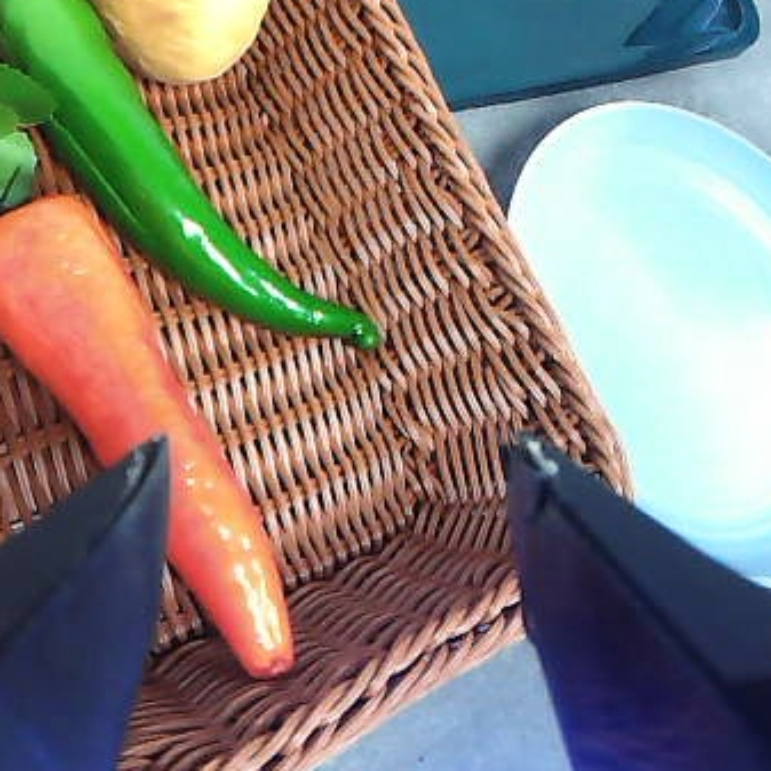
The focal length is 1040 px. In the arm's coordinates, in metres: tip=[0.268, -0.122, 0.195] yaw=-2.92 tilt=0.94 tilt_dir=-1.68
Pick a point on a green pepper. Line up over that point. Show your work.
Green pepper: pixel (42, 24)
Spot straight below the gripper: (66, 671)
Error right in the picture ~ -0.038 m
Error up in the picture ~ 0.174 m
Picture right, in the arm's axes = (cos(yaw), sin(yaw)) = (cos(-2.92), sin(-2.92)) = (-0.976, -0.220)
Picture up, in the arm's axes = (-sin(yaw), cos(yaw)) = (0.220, -0.976)
Move = error right * picture right + error up * picture up = -0.038 * (-0.976, -0.220) + 0.174 * (0.220, -0.976) = (0.075, -0.161) m
New position = tip + move = (0.268, -0.122) + (0.075, -0.161) = (0.343, -0.283) m
Distance to move = sqrt(0.075**2 + (-0.161)**2) = 0.178 m
Already lined up (within 0.02 m)? 0.178 >= 0.02, so no
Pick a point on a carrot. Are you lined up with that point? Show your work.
Carrot: pixel (42, 275)
Spot straight below the gripper: (66, 671)
Error right in the picture ~ -0.028 m
Error up in the picture ~ 0.087 m
Picture right, in the arm's axes = (cos(yaw), sin(yaw)) = (cos(-2.92), sin(-2.92)) = (-0.976, -0.220)
Picture up, in the arm's axes = (-sin(yaw), cos(yaw)) = (0.220, -0.976)
Move = error right * picture right + error up * picture up = -0.028 * (-0.976, -0.220) + 0.087 * (0.220, -0.976) = (0.046, -0.079) m
New position = tip + move = (0.268, -0.122) + (0.046, -0.079) = (0.314, -0.201) m
Distance to move = sqrt(0.046**2 + (-0.079)**2) = 0.091 m
Lined up (within 0.02 m)? 0.091 >= 0.02, so no
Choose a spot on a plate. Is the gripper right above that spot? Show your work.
Plate: pixel (694, 271)
Spot straight below the gripper: (66, 671)
Error right in the picture ~ 0.246 m
Error up in the picture ~ 0.173 m
Picture right, in the arm's axes = (cos(yaw), sin(yaw)) = (cos(-2.92), sin(-2.92)) = (-0.976, -0.220)
Picture up, in the arm's axes = (-sin(yaw), cos(yaw)) = (0.220, -0.976)
Move = error right * picture right + error up * picture up = 0.246 * (-0.976, -0.220) + 0.173 * (0.220, -0.976) = (-0.202, -0.223) m
New position = tip + move = (0.268, -0.122) + (-0.202, -0.223) = (0.066, -0.345) m
Distance to move = sqrt((-0.202)**2 + (-0.223)**2) = 0.301 m
Lined up (within 0.02 m)? 0.301 >= 0.02, so no
